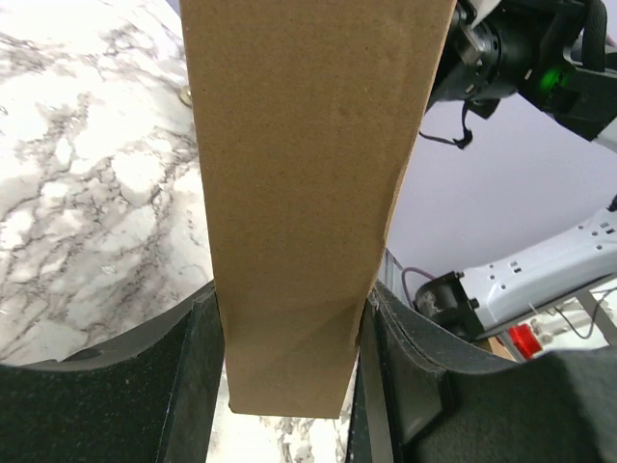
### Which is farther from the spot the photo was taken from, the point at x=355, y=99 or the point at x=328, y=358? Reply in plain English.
I'd go with the point at x=328, y=358.

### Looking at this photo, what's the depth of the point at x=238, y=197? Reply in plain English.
Roughly 9.8 centimeters.

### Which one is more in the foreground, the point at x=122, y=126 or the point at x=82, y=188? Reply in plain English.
I'd say the point at x=82, y=188.

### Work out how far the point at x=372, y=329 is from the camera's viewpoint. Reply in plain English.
Approximately 11.6 centimeters.

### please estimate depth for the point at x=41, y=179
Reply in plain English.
27.4 centimeters or so.

